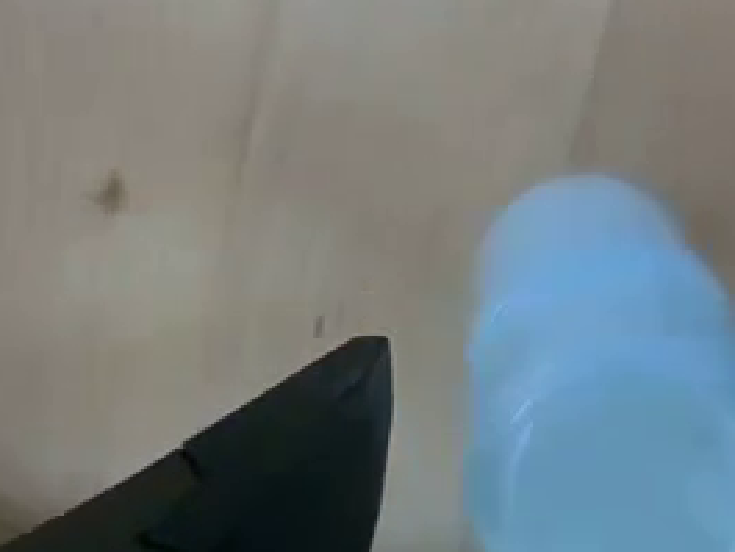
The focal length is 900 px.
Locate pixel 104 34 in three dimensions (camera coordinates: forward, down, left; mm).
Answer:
(139, -36, 38)

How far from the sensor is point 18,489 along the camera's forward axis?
167 mm

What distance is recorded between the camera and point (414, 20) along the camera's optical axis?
0.132 meters

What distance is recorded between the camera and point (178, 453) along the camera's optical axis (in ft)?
0.254

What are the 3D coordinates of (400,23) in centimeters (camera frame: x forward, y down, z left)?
(13.2, -3.7, -0.5)

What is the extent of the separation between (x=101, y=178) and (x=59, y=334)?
0.091 feet

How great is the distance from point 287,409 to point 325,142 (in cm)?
6.4

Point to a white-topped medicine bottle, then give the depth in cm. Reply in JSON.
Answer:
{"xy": [625, 425], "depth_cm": 8.0}

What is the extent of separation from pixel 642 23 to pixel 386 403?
0.068m

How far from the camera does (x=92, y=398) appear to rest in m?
0.159

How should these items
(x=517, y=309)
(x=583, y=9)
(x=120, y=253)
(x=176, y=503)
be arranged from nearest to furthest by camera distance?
(x=176, y=503) → (x=517, y=309) → (x=583, y=9) → (x=120, y=253)

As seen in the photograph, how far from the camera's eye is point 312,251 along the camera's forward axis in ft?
0.477

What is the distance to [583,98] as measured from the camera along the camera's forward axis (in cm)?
13.2

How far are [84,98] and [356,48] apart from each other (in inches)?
1.66

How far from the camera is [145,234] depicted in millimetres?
149

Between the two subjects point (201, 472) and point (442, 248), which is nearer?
point (201, 472)

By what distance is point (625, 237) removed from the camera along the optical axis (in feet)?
0.366

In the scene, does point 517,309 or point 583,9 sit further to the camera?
point 583,9
